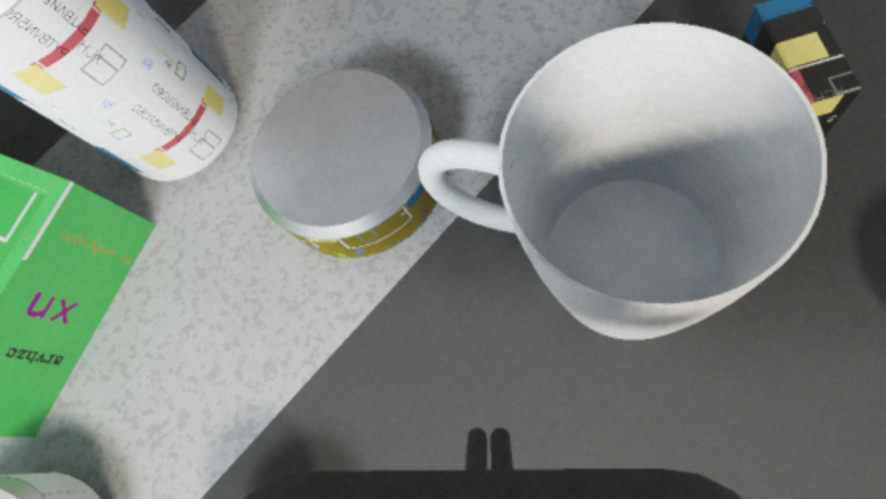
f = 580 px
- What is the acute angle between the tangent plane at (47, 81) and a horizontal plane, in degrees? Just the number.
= 90
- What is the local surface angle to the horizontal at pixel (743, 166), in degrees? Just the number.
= 85
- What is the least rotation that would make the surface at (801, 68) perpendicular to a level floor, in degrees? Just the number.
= 89
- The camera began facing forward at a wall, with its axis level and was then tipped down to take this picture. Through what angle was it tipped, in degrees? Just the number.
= 67
